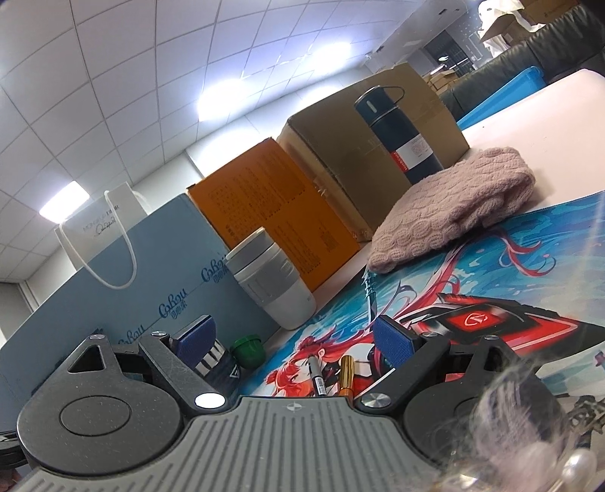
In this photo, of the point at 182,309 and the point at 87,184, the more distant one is the point at 87,184.
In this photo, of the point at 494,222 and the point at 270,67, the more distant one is the point at 270,67.
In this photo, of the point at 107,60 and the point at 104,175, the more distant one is the point at 104,175.
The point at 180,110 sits 9.4 ft from the camera.
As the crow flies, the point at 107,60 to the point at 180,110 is 4.9 ft.
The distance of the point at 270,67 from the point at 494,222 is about 13.1 ft.
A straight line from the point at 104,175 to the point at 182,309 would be 11.0 ft long.
